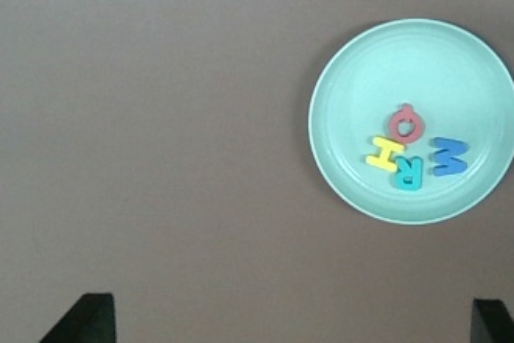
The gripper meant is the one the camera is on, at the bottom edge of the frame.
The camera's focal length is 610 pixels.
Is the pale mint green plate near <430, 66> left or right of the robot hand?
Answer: Right
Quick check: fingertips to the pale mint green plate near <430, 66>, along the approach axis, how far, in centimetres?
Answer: Approximately 42.4 centimetres
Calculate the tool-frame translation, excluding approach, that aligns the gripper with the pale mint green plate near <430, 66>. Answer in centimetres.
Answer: Right: 10.3 centimetres, up: 5.8 centimetres
